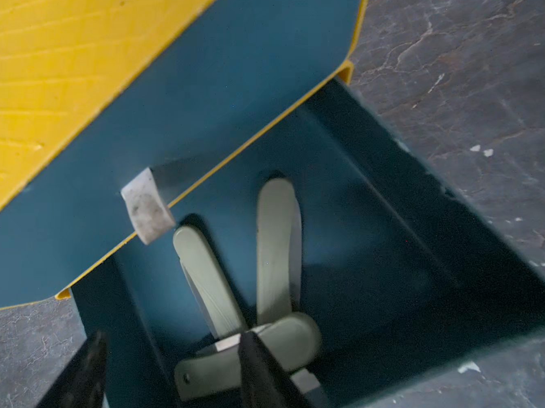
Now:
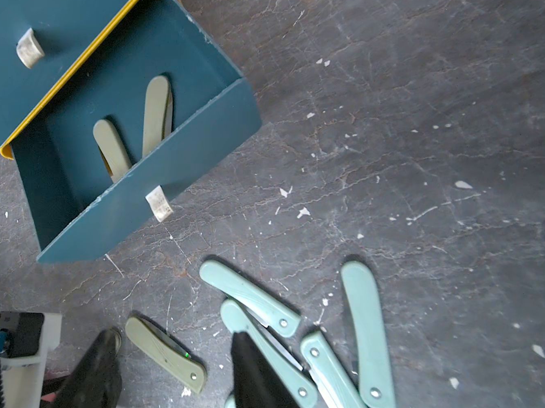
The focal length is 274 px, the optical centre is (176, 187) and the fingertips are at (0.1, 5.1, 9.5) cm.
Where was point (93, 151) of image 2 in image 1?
[173, 265]
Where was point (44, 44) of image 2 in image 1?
[162, 181]
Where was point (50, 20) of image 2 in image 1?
[177, 152]
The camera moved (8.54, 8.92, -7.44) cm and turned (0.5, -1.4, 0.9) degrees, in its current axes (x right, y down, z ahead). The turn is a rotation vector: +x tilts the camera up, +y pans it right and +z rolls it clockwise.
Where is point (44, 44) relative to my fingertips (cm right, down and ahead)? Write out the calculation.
Match in image 1: (162, 181)
Lens distortion: small
Corrected for the turn = (162, 181) rotated by (-0.5, 1.4, -0.9) degrees = (169, 184)
Shift in y = 184 - 44 = 140 px
Pixels from centre = 184 - 187 = -3 px
Depth = (focal length * move down - pixels from centre * move ahead) / shift = (274 * 8.92 - (-3) * (-7.44)) / 140 = (2444.08 - 22.32) / 140 = 2421.76 / 140 = 17.3 cm
Right of the camera ≈ -8.3 cm
Down from the camera ≈ -8.4 cm
Offset = (right, down, depth) - fingertips = (-8.3, -8.4, 17.3) - (0.1, 5.1, 9.5) = (-8.4, -13.5, 7.8) cm
Between the fingers? no
